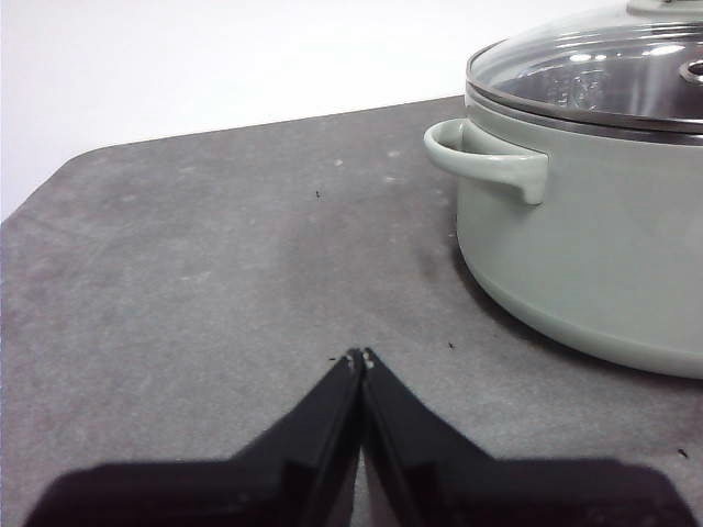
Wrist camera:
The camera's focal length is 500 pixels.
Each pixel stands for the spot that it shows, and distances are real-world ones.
Input: How far off is the spot at (54, 453) from the spot at (240, 301)?
Output: 146 mm
Input: How far off is the spot at (268, 220) from the spot at (497, 324)?
Output: 250 mm
Input: How far off is the spot at (63, 62) from the spot at (471, 29)?
Output: 565 mm
Input: Camera-to-spot at (63, 62) range?
Output: 664 mm
